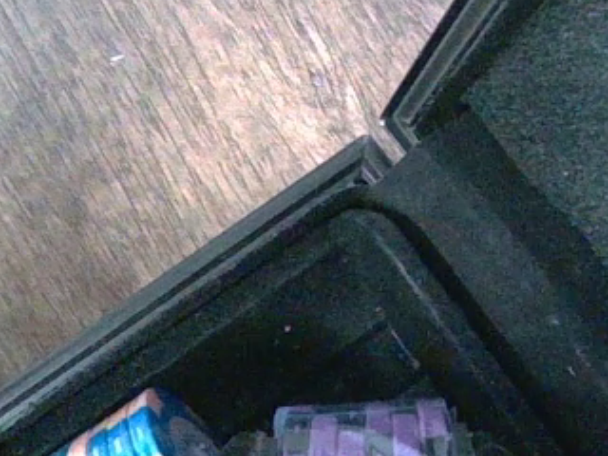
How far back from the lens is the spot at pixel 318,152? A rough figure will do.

6 inches

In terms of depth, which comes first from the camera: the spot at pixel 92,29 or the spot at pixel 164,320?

The spot at pixel 164,320

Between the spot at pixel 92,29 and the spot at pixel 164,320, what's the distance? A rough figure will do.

3 inches

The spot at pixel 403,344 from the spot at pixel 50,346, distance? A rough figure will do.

3 inches

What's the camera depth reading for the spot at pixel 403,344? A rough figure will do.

5 inches

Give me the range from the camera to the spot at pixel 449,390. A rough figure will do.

5 inches

